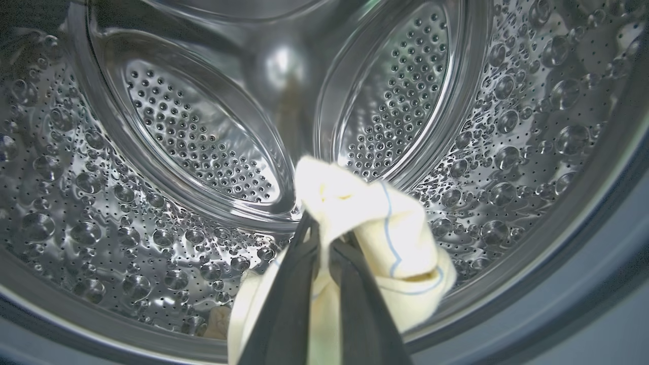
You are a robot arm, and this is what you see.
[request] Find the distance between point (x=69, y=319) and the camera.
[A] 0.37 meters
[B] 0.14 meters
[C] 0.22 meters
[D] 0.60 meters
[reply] [B] 0.14 meters
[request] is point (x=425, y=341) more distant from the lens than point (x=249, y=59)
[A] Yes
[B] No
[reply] [B] No
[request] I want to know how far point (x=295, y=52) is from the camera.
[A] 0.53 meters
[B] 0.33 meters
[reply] [B] 0.33 meters
